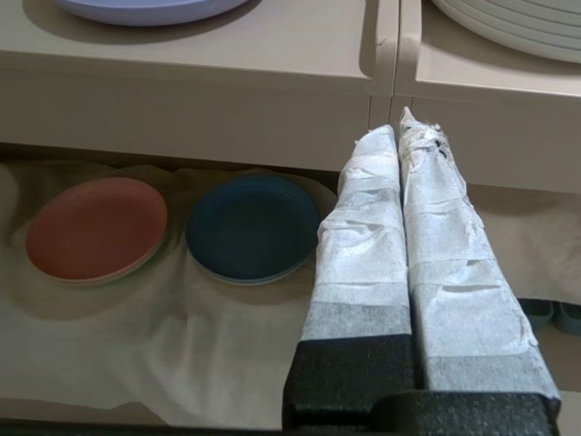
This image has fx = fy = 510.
[request] Need depth of the salmon-pink plate from the camera. Answer in inches. Reply in plain English.
[reply] In camera coordinates, the salmon-pink plate has a depth of 29.1 inches.
[request] Set the gripper width for the salmon-pink plate: how wide is it in inches? Reply in plain English.
[reply] To fit around the salmon-pink plate, the fingers should spread 7.5 inches.
[request] The white cloth at x=171, y=340 is how far from the camera in inches? Reply in plain English.
[reply] Looking through the camera, the white cloth at x=171, y=340 is about 26.3 inches away.
[request] Q: distance between the white cloth at x=171, y=340 and the salmon-pink plate at x=98, y=228 in inches? Reply in plain English.
[reply] Measured point to point, the white cloth at x=171, y=340 and the salmon-pink plate at x=98, y=228 are 8.1 inches apart.
